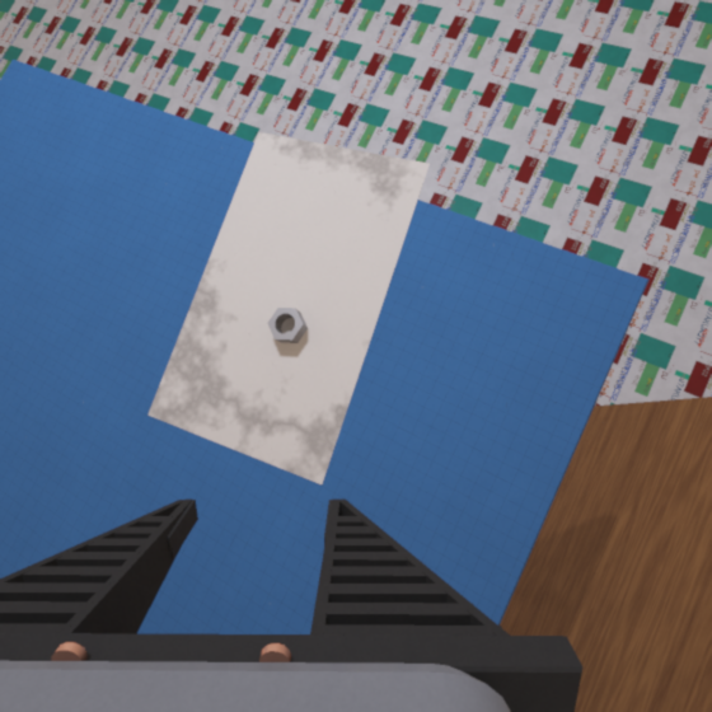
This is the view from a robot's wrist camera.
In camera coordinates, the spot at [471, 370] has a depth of 0.35m.
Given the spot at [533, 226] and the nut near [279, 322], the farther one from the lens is the spot at [533, 226].
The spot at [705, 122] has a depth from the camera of 1.13m.
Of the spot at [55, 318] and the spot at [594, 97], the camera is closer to the spot at [55, 318].
